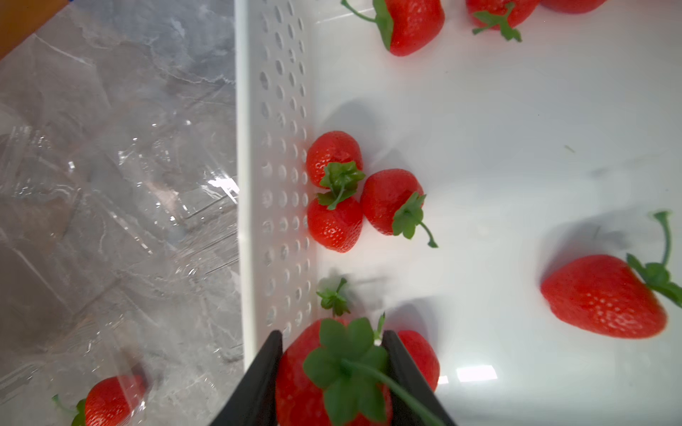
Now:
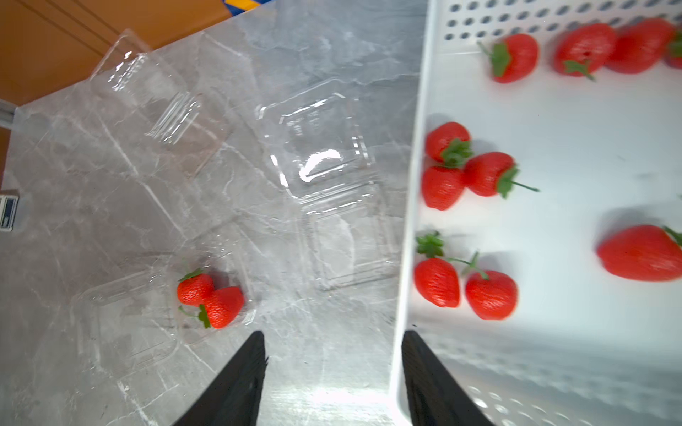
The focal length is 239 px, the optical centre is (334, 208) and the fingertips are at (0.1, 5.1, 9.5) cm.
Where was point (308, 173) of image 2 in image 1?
[186, 214]
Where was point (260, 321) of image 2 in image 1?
[166, 402]
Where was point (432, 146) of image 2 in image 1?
[311, 171]
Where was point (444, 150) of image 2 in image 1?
[323, 177]
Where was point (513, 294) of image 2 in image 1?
[433, 365]
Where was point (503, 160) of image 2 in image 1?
[402, 184]
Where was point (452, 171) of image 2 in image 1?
[332, 212]
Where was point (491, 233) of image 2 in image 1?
[406, 274]
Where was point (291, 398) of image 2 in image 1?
out of view
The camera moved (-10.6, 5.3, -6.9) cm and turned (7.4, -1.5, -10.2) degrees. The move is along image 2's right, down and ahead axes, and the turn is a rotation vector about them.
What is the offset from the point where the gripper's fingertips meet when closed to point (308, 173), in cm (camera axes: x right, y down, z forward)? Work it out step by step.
Same point in image 1: (186, 214)
Lens distortion: small
With the camera's turn undone = (186, 214) rotated by (-7.4, 1.5, 10.2) degrees = (192, 219)
Parallax in x = 192 − 308 = -116 px
Pixels from centre = 192 − 334 = -142 px
Depth = (focal length × move right − pixels from centre × move ahead) / parallax = (239 × (-10.6) − (-142) × (-6.9)) / (-116) = (-2533.4 − 979.8) / (-116) = -3513.2 / (-116) = 30.3 cm
Right of the camera ≈ -3.3 cm
Down from the camera ≈ -4.1 cm
Offset = (right, down, depth) − fingertips = (-3.3, -4.1, 30.3) − (0.1, 5.1, 9.5) = (-3.4, -9.2, 20.8) cm
Between the fingers? no
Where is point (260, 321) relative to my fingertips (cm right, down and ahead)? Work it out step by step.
Same point in image 1: (166, 402)
Lens distortion: small
With the camera's turn undone = (166, 402) rotated by (-7.4, 1.5, 10.2) degrees = (119, 417)
Parallax in x = 119 − 260 = -141 px
Pixels from centre = 119 − 334 = -215 px
Depth = (focal length × move right − pixels from centre × move ahead) / parallax = (239 × (-10.6) − (-215) × (-6.9)) / (-141) = (-2533.4 − 1483.5) / (-141) = -4016.9 / (-141) = 28.5 cm
Right of the camera ≈ -8.8 cm
Down from the camera ≈ 12.5 cm
Offset = (right, down, depth) − fingertips = (-8.8, 12.5, 28.5) − (0.1, 5.1, 9.5) = (-8.9, 7.4, 19.0) cm
Between the fingers? no
